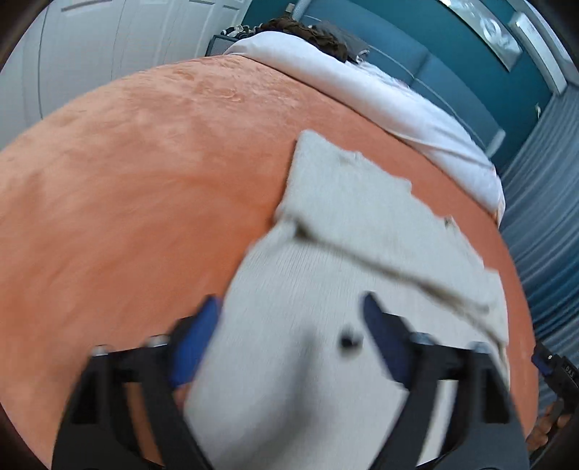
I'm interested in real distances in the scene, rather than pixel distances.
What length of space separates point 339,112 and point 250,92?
0.950 feet

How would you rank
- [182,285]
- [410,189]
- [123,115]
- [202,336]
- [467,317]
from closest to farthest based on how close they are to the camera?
[202,336]
[182,285]
[123,115]
[467,317]
[410,189]

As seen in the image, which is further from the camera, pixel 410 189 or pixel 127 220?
pixel 410 189

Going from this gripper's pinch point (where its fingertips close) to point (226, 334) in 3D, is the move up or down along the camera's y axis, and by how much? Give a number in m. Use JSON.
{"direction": "down", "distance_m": 0.026}

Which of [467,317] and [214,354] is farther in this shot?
[467,317]

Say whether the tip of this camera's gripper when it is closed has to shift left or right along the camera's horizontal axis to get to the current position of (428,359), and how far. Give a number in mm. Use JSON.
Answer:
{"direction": "right", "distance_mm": 48}

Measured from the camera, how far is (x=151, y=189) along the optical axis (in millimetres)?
151

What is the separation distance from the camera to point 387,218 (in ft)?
0.931

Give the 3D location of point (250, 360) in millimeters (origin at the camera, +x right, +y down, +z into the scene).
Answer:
(-24, 76, 118)

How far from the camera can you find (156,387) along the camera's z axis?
46 millimetres

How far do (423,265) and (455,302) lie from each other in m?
0.086

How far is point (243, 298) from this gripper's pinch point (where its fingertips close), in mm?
33

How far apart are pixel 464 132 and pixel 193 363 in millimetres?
1544

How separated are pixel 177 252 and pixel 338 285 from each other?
0.421 feet

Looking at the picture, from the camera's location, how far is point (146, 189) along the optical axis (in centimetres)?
14.9

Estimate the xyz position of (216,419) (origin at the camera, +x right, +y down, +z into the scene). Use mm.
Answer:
(-40, 100, 85)

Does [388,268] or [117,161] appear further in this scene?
[388,268]

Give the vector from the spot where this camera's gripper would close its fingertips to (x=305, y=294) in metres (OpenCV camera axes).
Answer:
(0.012, 0.011, 0.034)

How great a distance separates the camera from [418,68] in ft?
3.555

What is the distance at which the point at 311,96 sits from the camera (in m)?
0.545

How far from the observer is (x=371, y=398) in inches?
5.10

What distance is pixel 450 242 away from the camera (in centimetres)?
35.6

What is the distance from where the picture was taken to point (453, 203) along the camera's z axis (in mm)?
581

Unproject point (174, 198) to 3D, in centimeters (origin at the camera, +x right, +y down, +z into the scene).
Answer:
(-9.0, -2.8, 15.7)

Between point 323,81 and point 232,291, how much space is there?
753 millimetres

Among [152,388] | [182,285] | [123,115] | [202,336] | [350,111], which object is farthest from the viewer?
[350,111]
